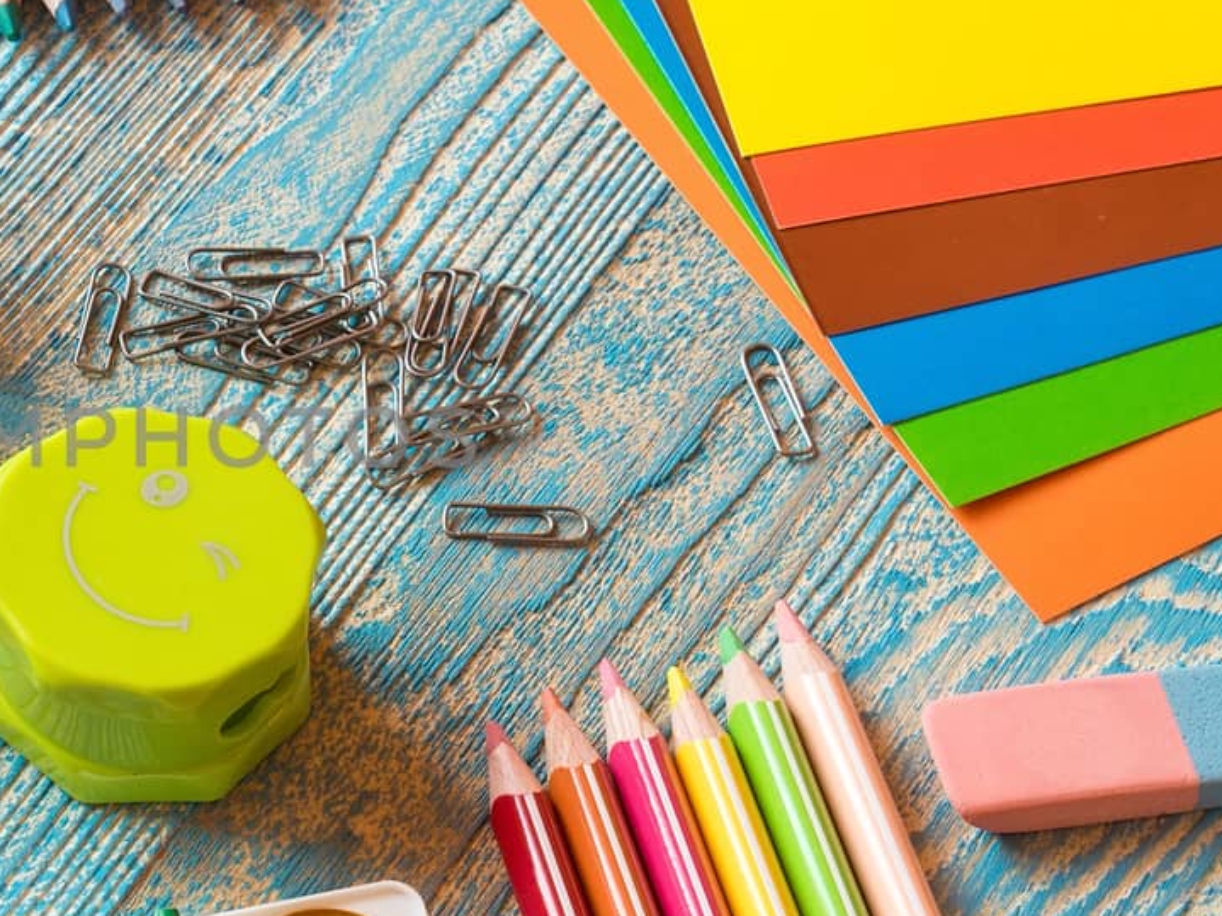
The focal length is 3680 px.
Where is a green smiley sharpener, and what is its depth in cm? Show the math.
Pixel: (145, 605)
Opposite edges: (136, 799), (153, 412)
Apparent size = √((153 − 136)² + (799 − 412)²) = 387 px
Actual size ≈ 5.4 cm
Depth = focal length × actual size ÷ apparent size = 3680 × 5.4 ÷ 387 = 51.3 cm
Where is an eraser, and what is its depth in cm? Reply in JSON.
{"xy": [1119, 746], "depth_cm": 53.1}
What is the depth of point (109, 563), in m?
0.51
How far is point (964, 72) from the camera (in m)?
0.58
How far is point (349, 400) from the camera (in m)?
0.56
